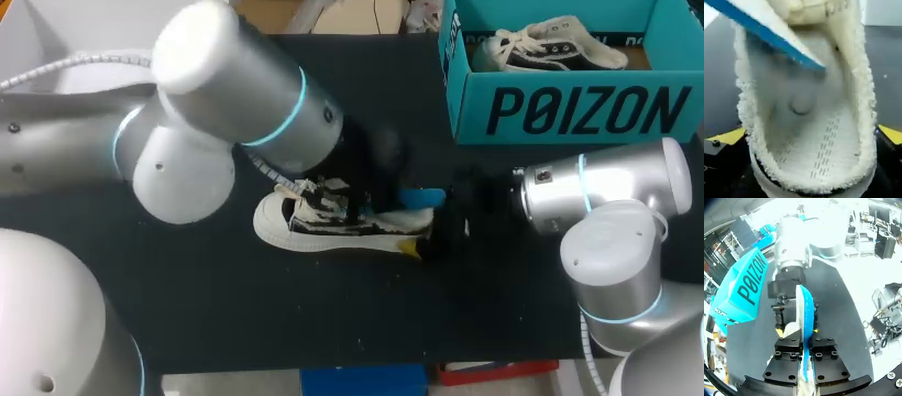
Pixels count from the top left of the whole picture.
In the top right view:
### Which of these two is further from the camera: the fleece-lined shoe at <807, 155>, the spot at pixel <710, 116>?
spot at pixel <710, 116>

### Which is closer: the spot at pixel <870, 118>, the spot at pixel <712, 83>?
spot at pixel <870, 118>

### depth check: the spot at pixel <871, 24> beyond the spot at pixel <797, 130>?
yes

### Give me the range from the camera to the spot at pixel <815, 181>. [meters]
0.071

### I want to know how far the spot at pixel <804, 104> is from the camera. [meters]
0.133

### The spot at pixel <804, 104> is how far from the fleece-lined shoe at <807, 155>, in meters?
0.040

